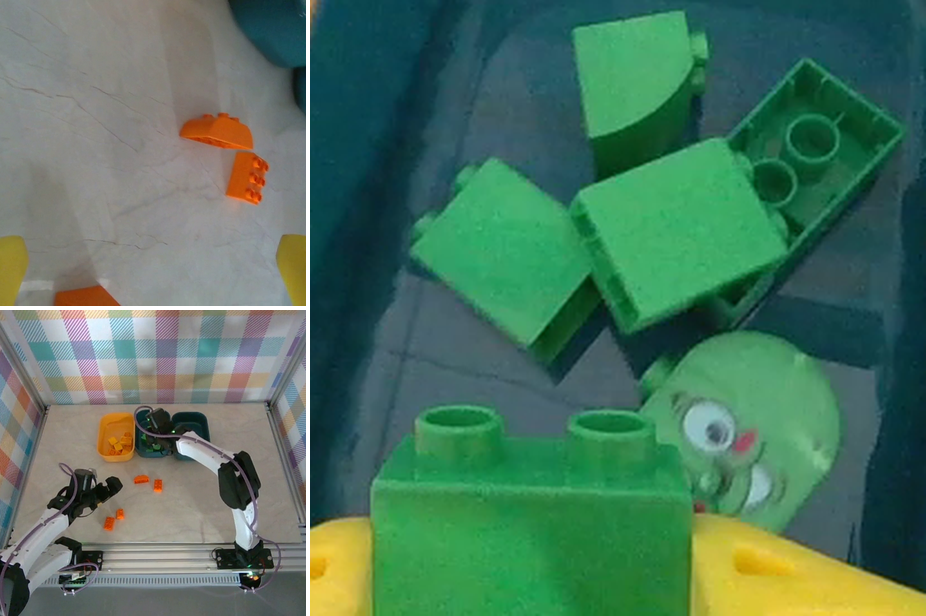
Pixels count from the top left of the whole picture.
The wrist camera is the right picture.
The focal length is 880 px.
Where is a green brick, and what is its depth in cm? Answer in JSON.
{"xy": [527, 595], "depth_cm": 8.1}
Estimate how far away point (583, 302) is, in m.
0.211
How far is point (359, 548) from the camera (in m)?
0.084
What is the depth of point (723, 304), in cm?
20.4
